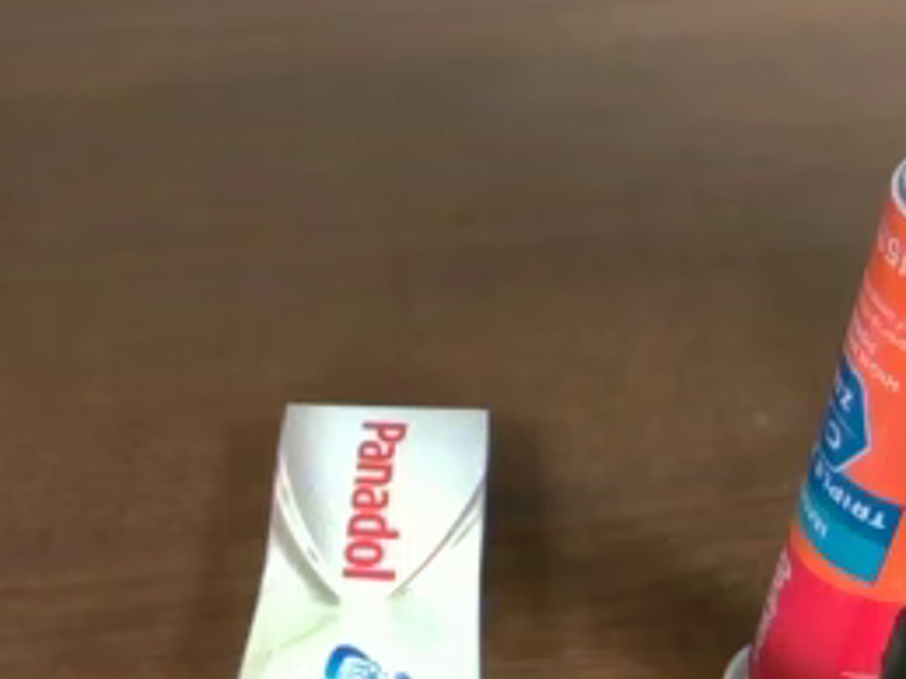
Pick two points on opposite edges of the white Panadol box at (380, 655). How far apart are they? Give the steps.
Actual size ≈ 4.7 cm
Opposite edges: (245, 654), (476, 656)
Size in pixels = √((476 - 245)² + (656 - 654)²) = 231 px
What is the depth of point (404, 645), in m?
0.227
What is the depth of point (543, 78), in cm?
45.4
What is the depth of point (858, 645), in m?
0.200
